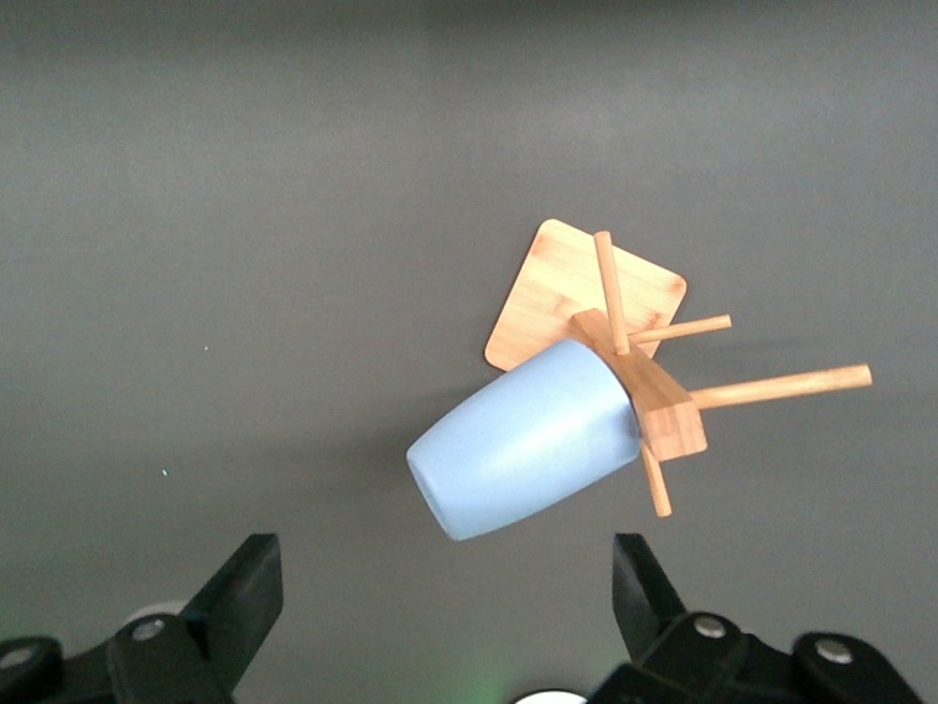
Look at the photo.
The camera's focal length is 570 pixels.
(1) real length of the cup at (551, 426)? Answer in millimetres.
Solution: Around 111 millimetres long.
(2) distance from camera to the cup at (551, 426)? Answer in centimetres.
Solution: Around 27.4 centimetres.
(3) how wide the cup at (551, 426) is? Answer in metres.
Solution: Around 0.067 metres across.
